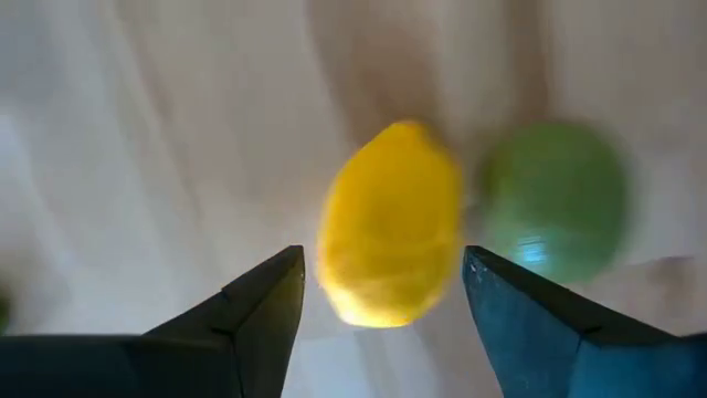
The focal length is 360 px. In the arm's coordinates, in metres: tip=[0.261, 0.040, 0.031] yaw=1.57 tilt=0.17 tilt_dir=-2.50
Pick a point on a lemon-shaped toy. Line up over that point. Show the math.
Lemon-shaped toy: pixel (391, 224)
Going straight down, the gripper lands at: (388, 264)
Gap right in the picture ≈ 0.001 m
Gap up in the picture ≈ 0.012 m
Picture right, in the arm's axes = (cos(yaw), sin(yaw)) = (cos(1.57), sin(1.57)) = (0.001, 1.000)
Picture up, in the arm's axes = (-sin(yaw), cos(yaw)) = (-1.000, 0.001)
Move = gap right × picture right + gap up × picture up = 0.001 × (0.001, 1.000) + 0.012 × (-1.000, 0.001) = (-0.012, 0.001) m
Goal = tip + move = (0.261, 0.040) + (-0.012, 0.001) = (0.249, 0.041) m
Length of the move = √((-0.012)² + 0.001²) = 0.012 m
Already lined up (within 0.02 m)? 0.012 < 0.02, so yes
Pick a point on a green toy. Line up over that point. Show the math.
Green toy: pixel (555, 199)
Going straight down, the gripper lands at: (388, 264)
Gap right in the picture ≈ 0.048 m
Gap up in the picture ≈ 0.020 m
Picture right, in the arm's axes = (cos(yaw), sin(yaw)) = (cos(1.57), sin(1.57)) = (0.001, 1.000)
Picture up, in the arm's axes = (-sin(yaw), cos(yaw)) = (-1.000, 0.001)
Move = gap right × picture right + gap up × picture up = 0.048 × (0.001, 1.000) + 0.020 × (-1.000, 0.001) = (-0.020, 0.048) m
Goal = tip + move = (0.261, 0.040) + (-0.020, 0.048) = (0.241, 0.088) m
Length of the move = √((-0.020)² + 0.048²) = 0.052 m
Already lined up (within 0.02 m)? 0.052 ≥ 0.02, so no
